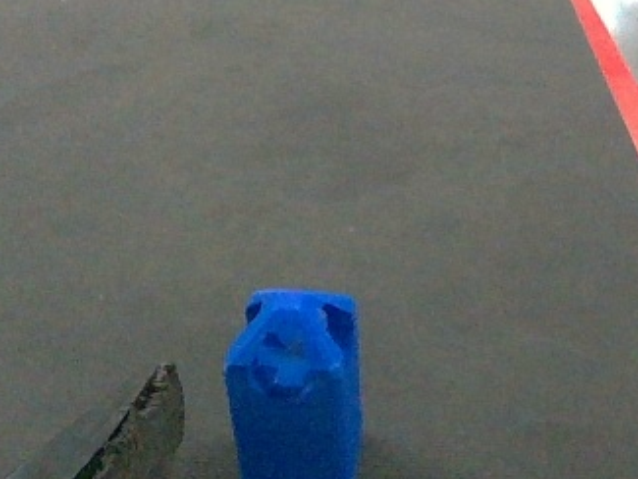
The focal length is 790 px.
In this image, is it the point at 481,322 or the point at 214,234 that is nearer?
the point at 481,322

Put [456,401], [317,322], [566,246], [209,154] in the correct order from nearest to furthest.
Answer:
[317,322] < [456,401] < [566,246] < [209,154]

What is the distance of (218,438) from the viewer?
15.04 inches

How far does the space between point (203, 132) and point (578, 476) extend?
44.7 cm

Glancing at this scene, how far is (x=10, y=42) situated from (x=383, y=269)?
0.60 meters

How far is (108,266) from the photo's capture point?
514mm

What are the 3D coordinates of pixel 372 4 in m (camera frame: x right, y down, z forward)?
(0.068, -0.301, 0.989)

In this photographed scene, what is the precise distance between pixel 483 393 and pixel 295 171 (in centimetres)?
27.7

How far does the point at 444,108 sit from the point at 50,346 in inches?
16.04

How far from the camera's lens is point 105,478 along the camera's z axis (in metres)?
0.09

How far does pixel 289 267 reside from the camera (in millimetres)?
500

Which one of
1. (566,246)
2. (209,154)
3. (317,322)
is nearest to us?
(317,322)

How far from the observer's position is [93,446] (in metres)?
0.09

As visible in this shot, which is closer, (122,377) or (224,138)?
(122,377)

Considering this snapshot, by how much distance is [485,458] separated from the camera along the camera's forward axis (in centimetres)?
35.8

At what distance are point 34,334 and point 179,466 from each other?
139 millimetres

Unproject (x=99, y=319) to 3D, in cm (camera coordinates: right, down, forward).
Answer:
(-12.2, 4.4, 46.8)

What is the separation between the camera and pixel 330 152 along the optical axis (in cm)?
64.5

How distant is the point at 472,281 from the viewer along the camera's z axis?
47.6 cm

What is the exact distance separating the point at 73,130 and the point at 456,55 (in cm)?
39.2

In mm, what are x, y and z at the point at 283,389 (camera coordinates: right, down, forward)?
(-12, 56, 301)

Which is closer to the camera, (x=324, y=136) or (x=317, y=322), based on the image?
(x=317, y=322)

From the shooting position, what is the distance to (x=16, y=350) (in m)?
0.45
